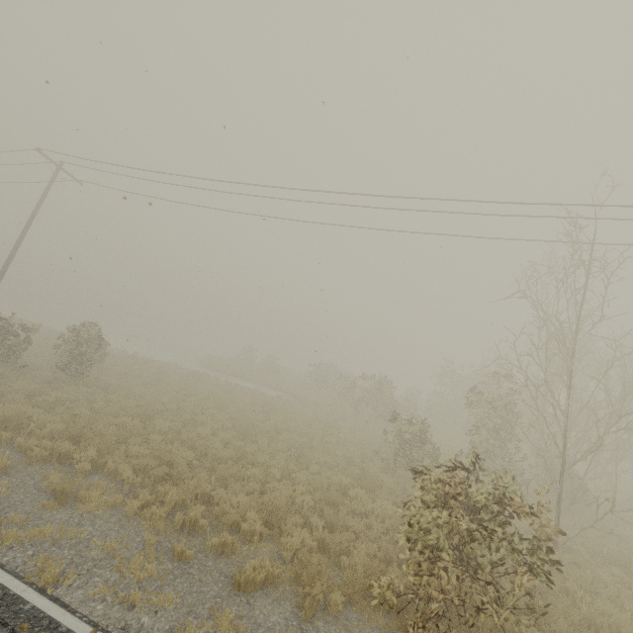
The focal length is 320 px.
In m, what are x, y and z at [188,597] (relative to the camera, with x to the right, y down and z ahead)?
(-2.22, 4.88, 5.49)

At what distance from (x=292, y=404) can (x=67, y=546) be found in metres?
16.4

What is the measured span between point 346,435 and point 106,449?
11.7m

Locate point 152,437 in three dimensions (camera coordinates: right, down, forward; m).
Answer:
(-5.92, 4.38, 11.45)

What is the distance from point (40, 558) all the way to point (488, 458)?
594 inches

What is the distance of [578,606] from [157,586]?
31.0 feet

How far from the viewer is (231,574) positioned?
6234 millimetres

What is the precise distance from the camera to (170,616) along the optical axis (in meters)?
5.08

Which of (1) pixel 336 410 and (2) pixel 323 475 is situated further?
(1) pixel 336 410

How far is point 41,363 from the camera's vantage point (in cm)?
1791

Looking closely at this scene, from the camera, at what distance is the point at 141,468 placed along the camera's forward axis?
29.9ft

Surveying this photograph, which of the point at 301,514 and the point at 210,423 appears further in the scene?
the point at 210,423

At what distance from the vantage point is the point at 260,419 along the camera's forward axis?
17.1 m

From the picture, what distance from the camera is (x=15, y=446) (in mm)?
8938

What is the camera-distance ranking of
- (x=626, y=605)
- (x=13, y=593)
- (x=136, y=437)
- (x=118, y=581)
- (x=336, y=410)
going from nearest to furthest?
(x=13, y=593)
(x=118, y=581)
(x=626, y=605)
(x=136, y=437)
(x=336, y=410)

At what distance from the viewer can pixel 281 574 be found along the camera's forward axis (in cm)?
653

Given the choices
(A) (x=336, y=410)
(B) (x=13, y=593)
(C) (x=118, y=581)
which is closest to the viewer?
(B) (x=13, y=593)

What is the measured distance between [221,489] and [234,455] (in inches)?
106

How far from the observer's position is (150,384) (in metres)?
18.8

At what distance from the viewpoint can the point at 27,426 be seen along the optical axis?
10.5 metres

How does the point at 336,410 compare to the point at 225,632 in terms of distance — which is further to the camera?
the point at 336,410

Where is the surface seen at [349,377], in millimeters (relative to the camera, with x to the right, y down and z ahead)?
(2935, 5387, 28031)

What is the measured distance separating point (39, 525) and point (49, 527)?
0.29 m
